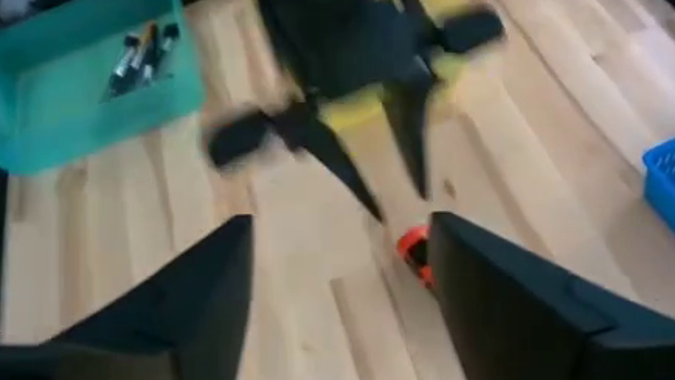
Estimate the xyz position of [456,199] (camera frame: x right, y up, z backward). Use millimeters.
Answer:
(105, -7, -457)

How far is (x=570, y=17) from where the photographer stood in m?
0.522

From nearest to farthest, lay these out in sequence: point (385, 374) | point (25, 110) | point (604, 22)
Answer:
1. point (385, 374)
2. point (604, 22)
3. point (25, 110)

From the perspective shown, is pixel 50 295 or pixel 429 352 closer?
pixel 429 352

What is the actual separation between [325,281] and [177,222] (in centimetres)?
16.2

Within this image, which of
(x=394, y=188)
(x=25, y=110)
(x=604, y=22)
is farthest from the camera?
(x=25, y=110)

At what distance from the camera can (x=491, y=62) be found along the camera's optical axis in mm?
515

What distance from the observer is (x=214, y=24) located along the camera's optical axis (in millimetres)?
614

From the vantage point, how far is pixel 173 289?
71 millimetres

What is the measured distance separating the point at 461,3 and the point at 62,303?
51.6 cm

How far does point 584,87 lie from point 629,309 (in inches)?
18.48

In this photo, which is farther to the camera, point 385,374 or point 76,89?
point 76,89

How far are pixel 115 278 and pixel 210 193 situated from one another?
0.121 meters

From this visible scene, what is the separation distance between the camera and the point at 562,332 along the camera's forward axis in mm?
69

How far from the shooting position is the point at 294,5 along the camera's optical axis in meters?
0.262

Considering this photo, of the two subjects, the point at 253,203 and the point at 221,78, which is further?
the point at 221,78

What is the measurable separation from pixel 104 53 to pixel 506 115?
485 mm

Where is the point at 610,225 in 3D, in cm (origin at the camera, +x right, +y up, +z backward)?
(22.0, -2.8, -42.5)

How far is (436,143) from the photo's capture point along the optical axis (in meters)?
0.485

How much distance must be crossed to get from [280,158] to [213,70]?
6.18 inches

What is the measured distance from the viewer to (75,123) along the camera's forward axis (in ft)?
1.687

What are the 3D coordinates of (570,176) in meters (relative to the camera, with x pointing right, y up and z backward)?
(0.200, 0.013, -0.449)

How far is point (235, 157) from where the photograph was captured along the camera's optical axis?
0.281m
